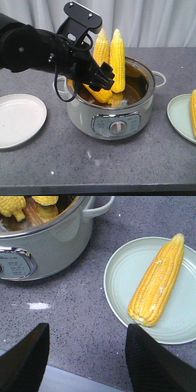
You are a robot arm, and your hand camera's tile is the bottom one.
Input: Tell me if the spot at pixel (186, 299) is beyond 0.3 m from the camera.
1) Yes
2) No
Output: 1
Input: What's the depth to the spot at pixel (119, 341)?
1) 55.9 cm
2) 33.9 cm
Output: 2
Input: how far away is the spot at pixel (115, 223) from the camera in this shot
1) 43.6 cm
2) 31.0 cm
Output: 1
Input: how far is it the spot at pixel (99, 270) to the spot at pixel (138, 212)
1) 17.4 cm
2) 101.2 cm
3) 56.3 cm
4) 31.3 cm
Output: 1
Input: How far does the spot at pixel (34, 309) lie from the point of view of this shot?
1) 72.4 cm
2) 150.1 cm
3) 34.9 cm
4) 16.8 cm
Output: 3
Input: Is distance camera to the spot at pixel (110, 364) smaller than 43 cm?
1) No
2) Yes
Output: 2
